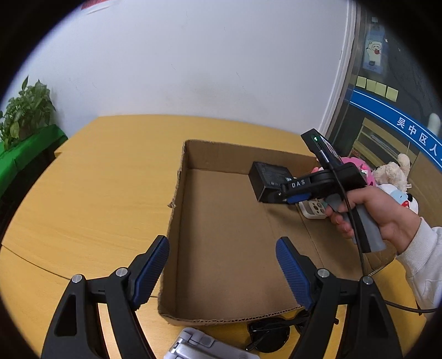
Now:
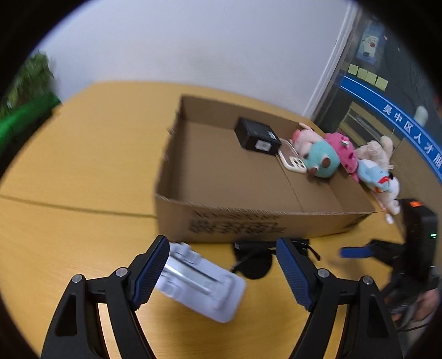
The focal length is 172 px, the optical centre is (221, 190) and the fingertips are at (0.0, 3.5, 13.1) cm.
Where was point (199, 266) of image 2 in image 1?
[212, 348]
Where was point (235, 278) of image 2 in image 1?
[249, 356]
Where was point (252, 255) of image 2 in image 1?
[268, 335]
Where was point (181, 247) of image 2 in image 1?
[193, 332]
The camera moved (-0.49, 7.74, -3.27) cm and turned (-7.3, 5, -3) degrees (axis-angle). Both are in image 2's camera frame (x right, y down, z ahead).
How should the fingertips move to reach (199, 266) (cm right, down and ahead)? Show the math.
Match in image 1: (212, 348)
Lens distortion: too large to triangulate
Depth: about 18.7 cm
Right of the camera: about -2.6 cm
Down from the camera: about 8.9 cm
Offset = (right, down, depth) - fingertips = (-2.6, 8.9, 18.7) - (0.0, 3.5, 13.1) = (-2.6, 5.4, 5.6) cm
Between the fingers? no
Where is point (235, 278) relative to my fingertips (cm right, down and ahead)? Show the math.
Match in image 1: (249, 356)
Lens distortion: too large to triangulate
Depth: about 18.7 cm
Right of the camera: about 1.7 cm
Down from the camera: about 10.6 cm
Offset = (right, down, depth) - fingertips = (1.7, 10.6, 18.7) - (0.0, 3.5, 13.1) = (1.7, 7.1, 5.6) cm
Between the fingers? no
